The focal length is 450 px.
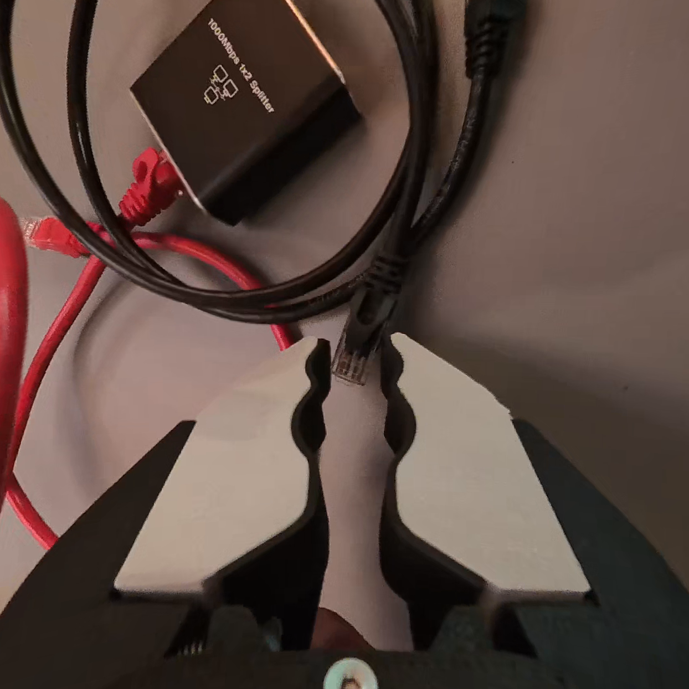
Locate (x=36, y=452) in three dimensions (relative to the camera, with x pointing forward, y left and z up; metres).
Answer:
(0.204, 0.141, -0.050)

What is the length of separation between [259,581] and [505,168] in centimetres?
12.7

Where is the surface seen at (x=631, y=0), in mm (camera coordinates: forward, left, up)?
(124, -76, 90)

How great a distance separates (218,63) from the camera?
0.469 ft

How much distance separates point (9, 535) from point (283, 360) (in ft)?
0.646

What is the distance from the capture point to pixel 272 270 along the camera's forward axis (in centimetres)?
16.2

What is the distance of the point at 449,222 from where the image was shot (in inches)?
5.52

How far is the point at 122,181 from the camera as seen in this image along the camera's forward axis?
0.611 feet

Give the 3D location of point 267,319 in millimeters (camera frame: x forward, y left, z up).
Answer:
(150, 26, 8)

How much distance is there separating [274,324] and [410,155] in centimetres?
6.7

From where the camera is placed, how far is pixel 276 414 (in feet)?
0.309

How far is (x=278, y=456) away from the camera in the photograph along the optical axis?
0.083m

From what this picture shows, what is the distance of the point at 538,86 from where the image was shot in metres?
0.132

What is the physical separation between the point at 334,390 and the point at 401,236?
5.5 centimetres

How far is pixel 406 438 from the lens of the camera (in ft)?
0.301

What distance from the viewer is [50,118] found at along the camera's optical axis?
20.0 centimetres
